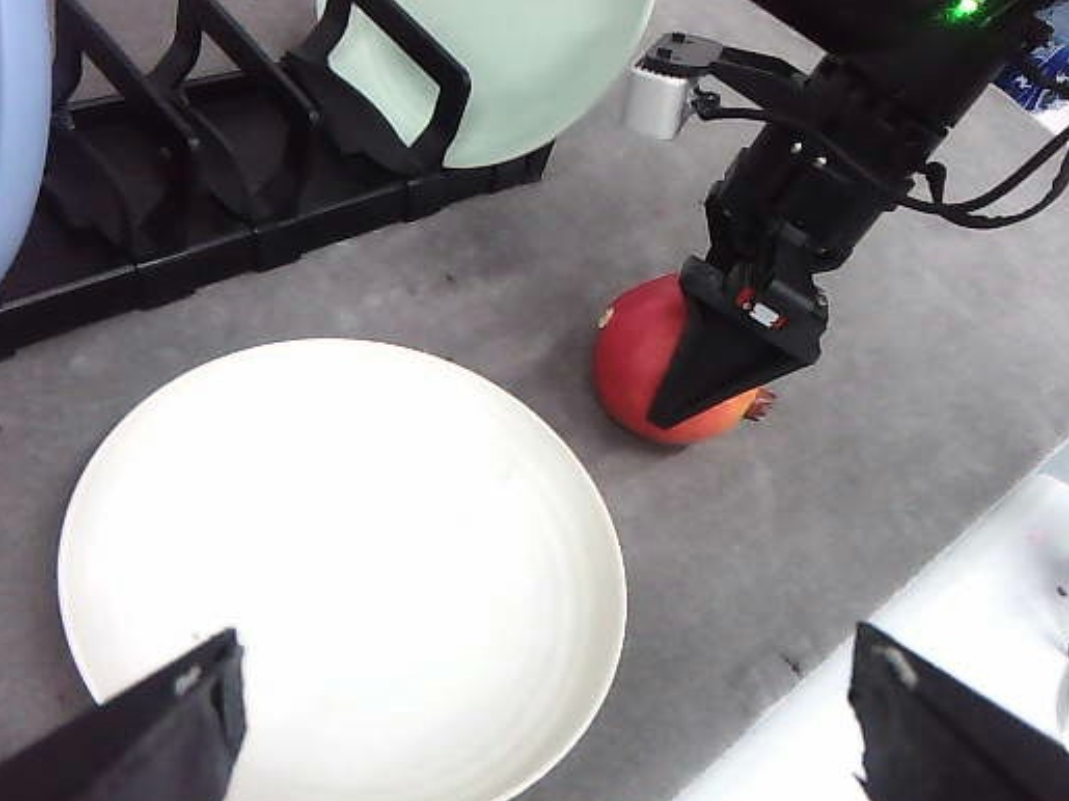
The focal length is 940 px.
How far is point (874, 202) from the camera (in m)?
0.37
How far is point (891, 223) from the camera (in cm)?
66.3
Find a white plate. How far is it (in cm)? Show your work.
Pixel: (345, 501)
Edges: (139, 404), (555, 761)
Size in the image = √((555 − 139)² + (761 − 404)²) = 548 px
True size ≈ 20.3 cm
Depth = focal length × true size ÷ size in the image = 940 × 20.3 ÷ 548 = 34.8 cm
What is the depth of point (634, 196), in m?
0.58
